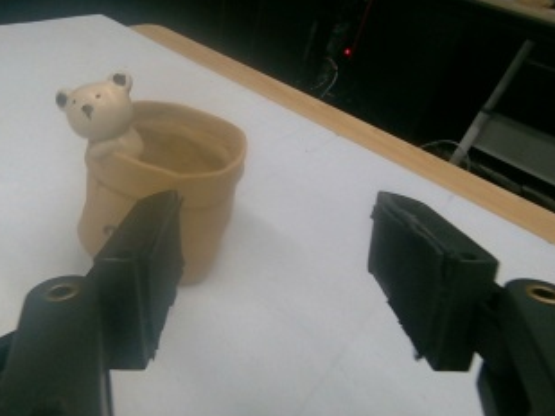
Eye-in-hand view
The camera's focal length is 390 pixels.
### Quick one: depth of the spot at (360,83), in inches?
Approximately 67.7 inches

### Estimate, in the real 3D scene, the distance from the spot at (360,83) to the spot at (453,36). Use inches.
Approximately 15.8 inches

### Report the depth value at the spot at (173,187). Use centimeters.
Approximately 16.9 centimeters

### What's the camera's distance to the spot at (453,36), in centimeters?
Approximately 142.3 centimeters

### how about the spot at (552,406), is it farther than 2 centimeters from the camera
Yes

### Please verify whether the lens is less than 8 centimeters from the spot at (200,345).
No

